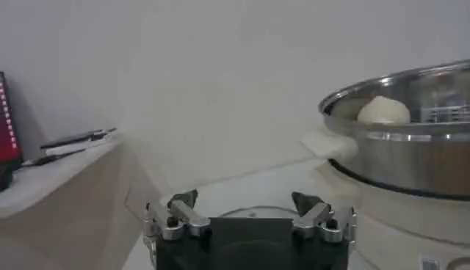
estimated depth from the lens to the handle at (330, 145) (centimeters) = 27.9
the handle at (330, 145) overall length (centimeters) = 6.8
